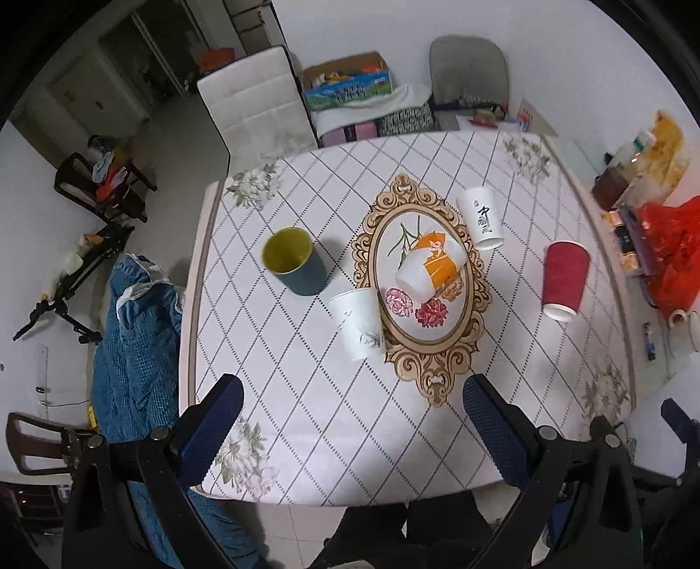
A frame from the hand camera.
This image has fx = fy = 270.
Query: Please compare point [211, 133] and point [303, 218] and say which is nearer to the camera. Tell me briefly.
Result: Point [211, 133] and point [303, 218] differ in depth, and the closer of them is point [303, 218].
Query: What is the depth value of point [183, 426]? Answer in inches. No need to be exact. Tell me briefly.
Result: Point [183, 426] has a depth from the camera of 3 inches.
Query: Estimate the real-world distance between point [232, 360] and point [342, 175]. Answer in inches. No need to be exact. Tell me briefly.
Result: As the crow flies, point [232, 360] to point [342, 175] is 16 inches.
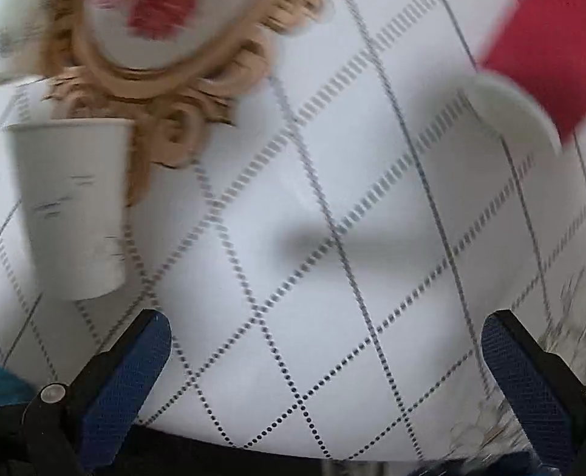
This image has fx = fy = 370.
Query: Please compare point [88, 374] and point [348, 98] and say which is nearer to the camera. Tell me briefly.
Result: Point [88, 374] and point [348, 98] differ in depth, and the closer of them is point [88, 374].
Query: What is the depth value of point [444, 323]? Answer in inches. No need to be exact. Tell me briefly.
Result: Point [444, 323] has a depth from the camera of 8 inches.
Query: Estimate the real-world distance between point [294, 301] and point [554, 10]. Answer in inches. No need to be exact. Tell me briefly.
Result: As the crow flies, point [294, 301] to point [554, 10] is 8 inches.
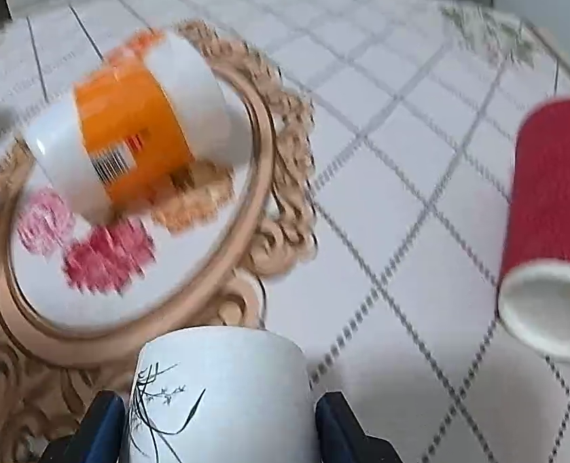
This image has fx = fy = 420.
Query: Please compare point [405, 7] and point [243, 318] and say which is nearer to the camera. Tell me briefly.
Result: Point [405, 7] and point [243, 318] differ in depth, and the closer of them is point [243, 318].
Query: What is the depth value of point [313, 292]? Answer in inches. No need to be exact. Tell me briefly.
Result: Point [313, 292] has a depth from the camera of 8 inches.
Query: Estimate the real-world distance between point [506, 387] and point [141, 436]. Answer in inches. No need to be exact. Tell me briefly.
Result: As the crow flies, point [506, 387] to point [141, 436] is 7 inches.
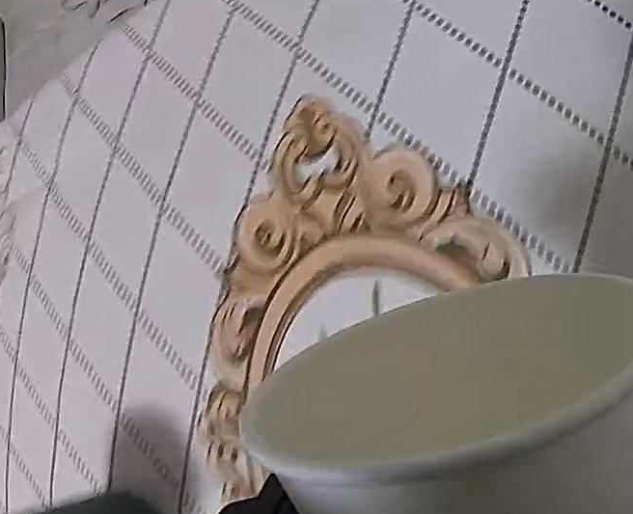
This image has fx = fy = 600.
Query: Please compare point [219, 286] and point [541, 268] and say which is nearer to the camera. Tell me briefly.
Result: Point [219, 286] and point [541, 268] differ in depth, and the closer of them is point [541, 268].
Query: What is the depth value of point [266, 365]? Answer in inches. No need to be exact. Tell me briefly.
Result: Point [266, 365] has a depth from the camera of 12 inches.
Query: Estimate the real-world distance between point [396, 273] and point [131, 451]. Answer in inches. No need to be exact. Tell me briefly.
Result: As the crow flies, point [396, 273] to point [131, 451] is 8 inches.
